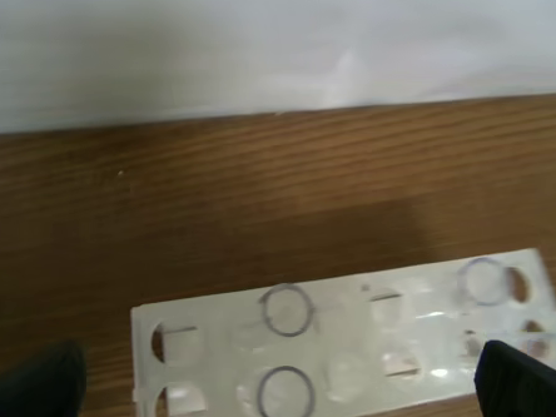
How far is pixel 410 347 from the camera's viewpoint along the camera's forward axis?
16.8 cm

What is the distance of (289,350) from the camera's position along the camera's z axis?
0.162 metres

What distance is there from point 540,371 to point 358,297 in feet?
0.314

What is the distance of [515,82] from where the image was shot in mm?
327

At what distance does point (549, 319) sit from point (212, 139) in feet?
0.730

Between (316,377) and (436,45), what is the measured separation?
0.763 ft

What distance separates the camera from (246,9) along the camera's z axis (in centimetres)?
22.2

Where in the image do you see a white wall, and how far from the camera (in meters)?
(263, 40), 0.243 meters

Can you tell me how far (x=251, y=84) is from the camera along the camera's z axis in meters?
0.272

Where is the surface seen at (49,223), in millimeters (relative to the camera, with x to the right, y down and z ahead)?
(-143, 10, 252)

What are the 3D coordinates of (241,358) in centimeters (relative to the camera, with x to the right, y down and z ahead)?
(-1.5, 5.9, 15.9)

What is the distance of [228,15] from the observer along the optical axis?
0.730ft

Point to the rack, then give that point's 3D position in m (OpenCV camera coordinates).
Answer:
[350, 353], at (0.030, 0.060, 0.165)

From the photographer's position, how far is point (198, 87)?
0.872 feet

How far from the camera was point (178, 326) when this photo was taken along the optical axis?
0.158m

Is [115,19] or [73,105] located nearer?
[115,19]

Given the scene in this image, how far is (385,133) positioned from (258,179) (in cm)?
10.7

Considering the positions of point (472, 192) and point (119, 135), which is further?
point (472, 192)
